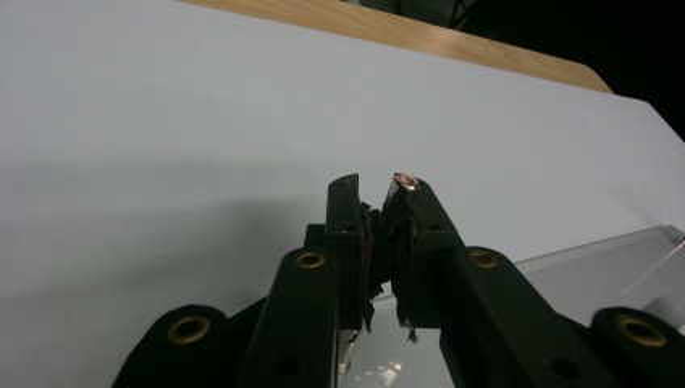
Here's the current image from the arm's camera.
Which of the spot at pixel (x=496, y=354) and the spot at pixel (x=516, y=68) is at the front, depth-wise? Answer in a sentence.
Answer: That's the spot at pixel (x=496, y=354).
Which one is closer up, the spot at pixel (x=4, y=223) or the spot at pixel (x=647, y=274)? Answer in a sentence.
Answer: Pretty sure it's the spot at pixel (x=4, y=223).
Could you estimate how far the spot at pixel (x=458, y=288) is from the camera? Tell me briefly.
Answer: Somewhere near 0.068 m.
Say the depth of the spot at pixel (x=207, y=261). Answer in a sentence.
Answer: I'd say 0.116 m.
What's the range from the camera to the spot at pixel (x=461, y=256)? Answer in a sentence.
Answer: It's roughly 0.072 m from the lens.
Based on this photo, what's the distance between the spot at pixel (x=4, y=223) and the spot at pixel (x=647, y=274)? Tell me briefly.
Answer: ~0.333 m
